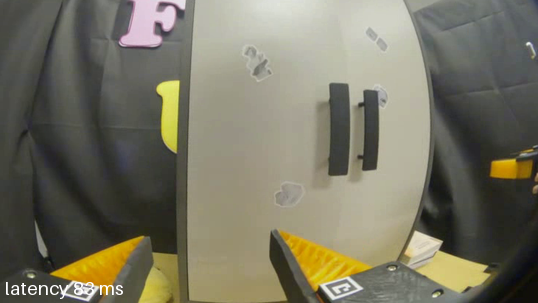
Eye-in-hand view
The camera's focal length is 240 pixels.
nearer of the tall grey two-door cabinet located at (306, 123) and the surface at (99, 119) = The tall grey two-door cabinet located at (306, 123).
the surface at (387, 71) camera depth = 28.0 cm.
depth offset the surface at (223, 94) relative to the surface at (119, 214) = -32.3 cm.
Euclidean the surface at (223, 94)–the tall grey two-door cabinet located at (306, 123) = 9.2 cm.
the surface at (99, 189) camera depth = 50.8 cm.
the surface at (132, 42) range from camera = 51.7 cm.
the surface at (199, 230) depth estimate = 22.3 cm.
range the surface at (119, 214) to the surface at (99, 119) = 31.1 cm.
